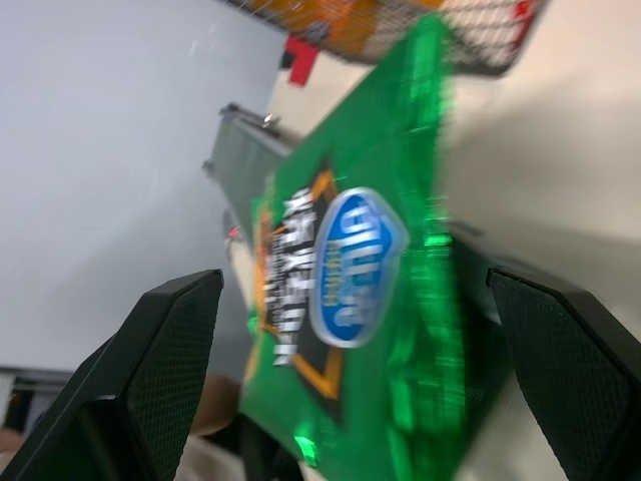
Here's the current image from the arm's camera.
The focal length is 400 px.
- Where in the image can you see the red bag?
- I can't spot any red bag.
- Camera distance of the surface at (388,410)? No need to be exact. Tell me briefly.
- Somewhere near 0.10 m.
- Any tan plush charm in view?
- no
